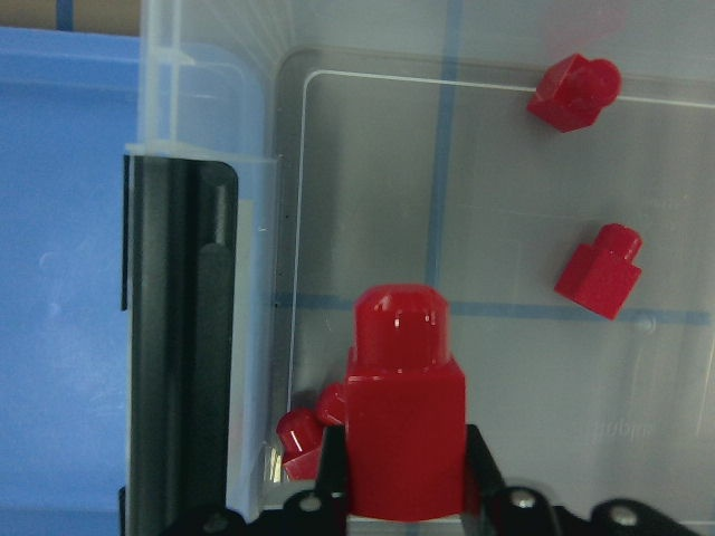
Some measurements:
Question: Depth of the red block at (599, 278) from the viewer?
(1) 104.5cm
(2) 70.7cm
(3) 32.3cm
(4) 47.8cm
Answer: (3)

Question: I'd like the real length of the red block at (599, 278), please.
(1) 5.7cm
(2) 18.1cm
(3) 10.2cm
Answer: (1)

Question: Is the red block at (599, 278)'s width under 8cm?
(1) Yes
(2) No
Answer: (1)

